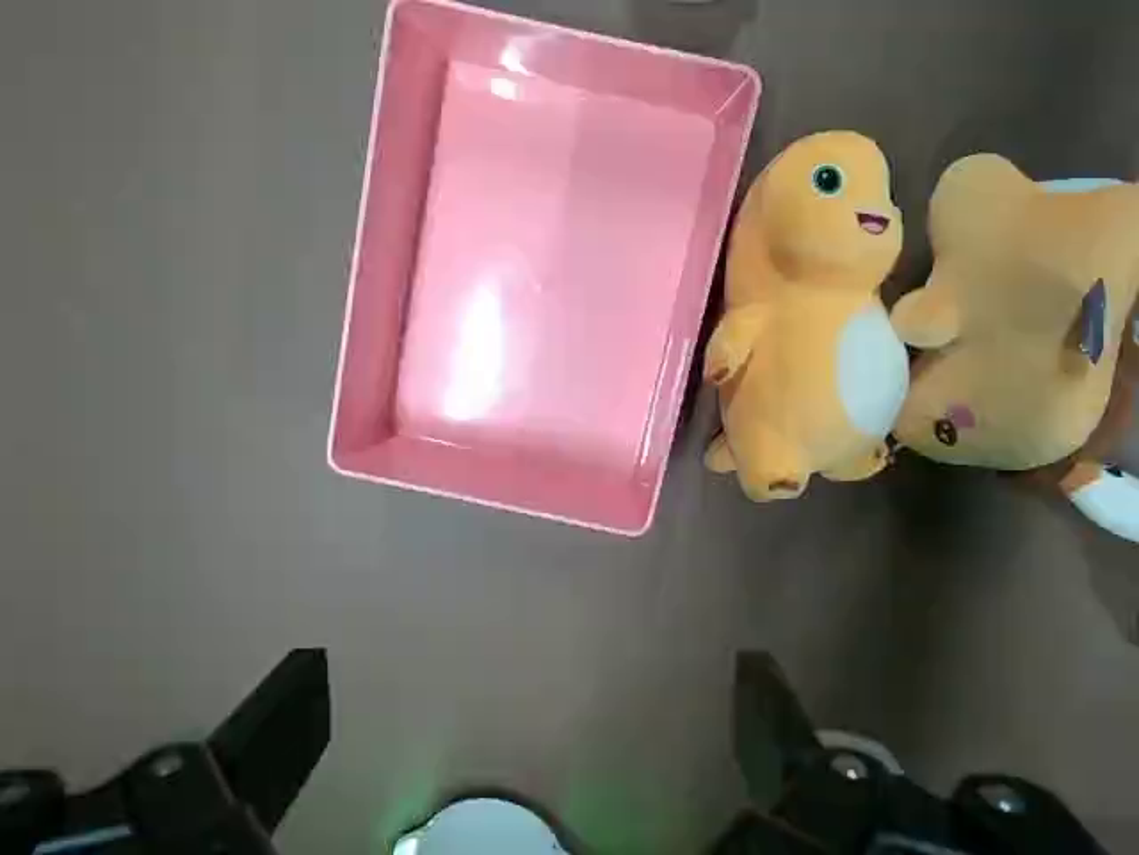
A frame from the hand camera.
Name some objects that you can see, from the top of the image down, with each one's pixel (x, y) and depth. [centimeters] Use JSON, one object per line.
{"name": "pink plastic tray", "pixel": [545, 209], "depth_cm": 54.7}
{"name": "tan plush toy", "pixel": [1022, 317], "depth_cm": 43.4}
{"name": "yellow dinosaur plush toy", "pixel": [807, 360], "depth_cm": 45.2}

